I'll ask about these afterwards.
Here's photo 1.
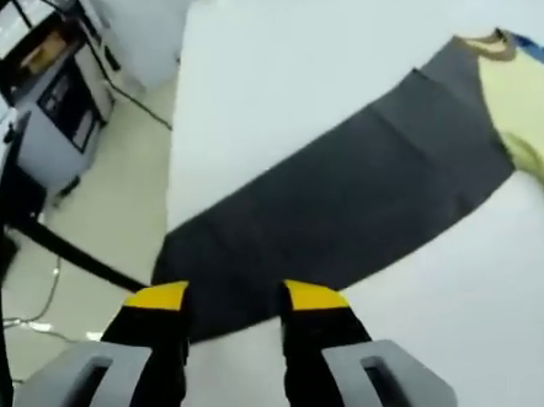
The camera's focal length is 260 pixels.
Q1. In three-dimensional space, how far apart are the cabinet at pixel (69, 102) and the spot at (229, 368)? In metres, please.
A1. Straight line: 2.001 m.

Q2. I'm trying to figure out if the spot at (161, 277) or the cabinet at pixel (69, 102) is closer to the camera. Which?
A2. the spot at (161, 277)

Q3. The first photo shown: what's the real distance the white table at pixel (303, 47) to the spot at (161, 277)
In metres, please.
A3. I get 0.322 m.

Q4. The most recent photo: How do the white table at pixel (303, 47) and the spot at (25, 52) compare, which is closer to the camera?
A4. The nearer one is the white table at pixel (303, 47).

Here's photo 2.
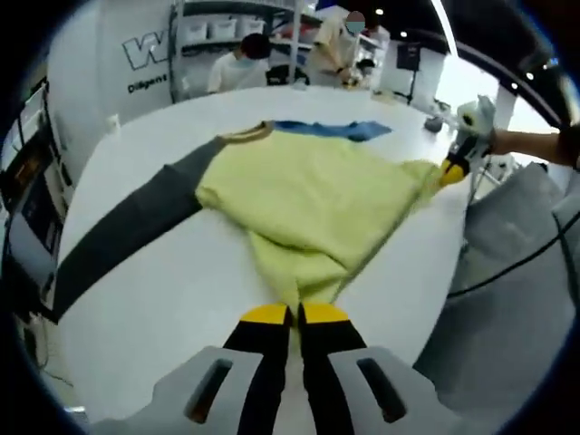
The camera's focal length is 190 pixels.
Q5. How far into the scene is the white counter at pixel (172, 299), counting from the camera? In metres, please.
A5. Close to 0.145 m.

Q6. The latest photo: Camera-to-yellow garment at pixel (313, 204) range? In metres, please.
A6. Roughly 0.247 m.

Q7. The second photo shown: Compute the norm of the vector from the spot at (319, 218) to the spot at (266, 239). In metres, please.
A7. My estimate is 0.069 m.

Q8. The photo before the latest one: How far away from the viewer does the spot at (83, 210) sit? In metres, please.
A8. Estimated at 1.403 m.

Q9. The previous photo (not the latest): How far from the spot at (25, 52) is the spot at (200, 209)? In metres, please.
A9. Somewhere around 3.091 m.

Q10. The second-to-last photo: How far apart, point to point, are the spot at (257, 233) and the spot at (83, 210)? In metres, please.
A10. I'd say 1.719 m.

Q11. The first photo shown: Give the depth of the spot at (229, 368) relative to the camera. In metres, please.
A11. About 0.142 m.

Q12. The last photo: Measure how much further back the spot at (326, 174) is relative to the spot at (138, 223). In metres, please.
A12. About 0.100 m.

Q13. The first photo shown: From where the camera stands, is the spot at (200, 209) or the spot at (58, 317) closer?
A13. It looks like the spot at (200, 209) is nearer.

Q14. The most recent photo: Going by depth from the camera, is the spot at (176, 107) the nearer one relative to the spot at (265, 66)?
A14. yes

